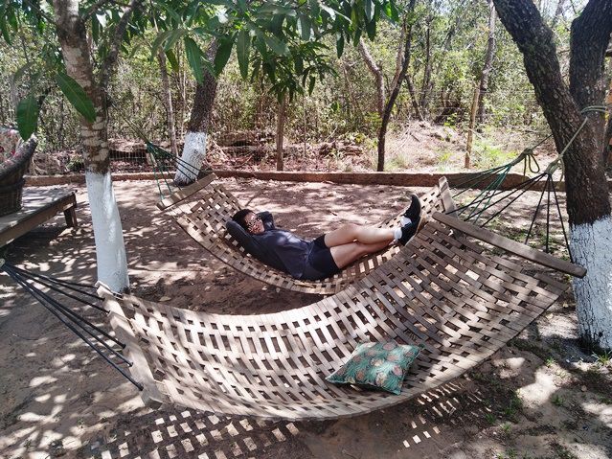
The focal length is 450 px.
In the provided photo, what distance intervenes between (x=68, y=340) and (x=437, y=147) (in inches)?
241

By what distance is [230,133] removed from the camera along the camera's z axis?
7.21 m

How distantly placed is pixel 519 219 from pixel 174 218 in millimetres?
3102

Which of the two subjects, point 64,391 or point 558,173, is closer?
point 64,391

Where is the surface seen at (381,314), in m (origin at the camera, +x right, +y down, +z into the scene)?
(0.37, 0.42, 2.21)

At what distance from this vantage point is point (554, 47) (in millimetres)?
2169

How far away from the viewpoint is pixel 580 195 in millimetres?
2251

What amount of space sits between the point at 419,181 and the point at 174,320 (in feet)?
13.6

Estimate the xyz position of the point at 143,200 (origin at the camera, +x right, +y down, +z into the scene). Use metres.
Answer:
(-1.91, -0.34, 5.30)

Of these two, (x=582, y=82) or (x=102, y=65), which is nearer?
(x=582, y=82)

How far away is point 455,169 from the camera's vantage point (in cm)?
614

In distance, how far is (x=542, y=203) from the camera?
461 centimetres

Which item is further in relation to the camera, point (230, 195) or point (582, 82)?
point (230, 195)

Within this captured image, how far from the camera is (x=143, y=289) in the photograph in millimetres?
3100

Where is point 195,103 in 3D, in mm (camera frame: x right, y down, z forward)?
(-1290, -1481, 5296)

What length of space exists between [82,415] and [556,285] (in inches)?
81.6

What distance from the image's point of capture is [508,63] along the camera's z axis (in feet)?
32.3

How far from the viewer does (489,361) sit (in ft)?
7.44

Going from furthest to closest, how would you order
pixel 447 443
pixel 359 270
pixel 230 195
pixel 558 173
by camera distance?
1. pixel 558 173
2. pixel 230 195
3. pixel 359 270
4. pixel 447 443

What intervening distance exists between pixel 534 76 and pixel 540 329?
1350 mm

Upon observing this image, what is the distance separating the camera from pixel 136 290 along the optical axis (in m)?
3.09

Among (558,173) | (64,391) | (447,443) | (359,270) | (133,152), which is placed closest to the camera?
(447,443)

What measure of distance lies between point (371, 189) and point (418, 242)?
122 inches
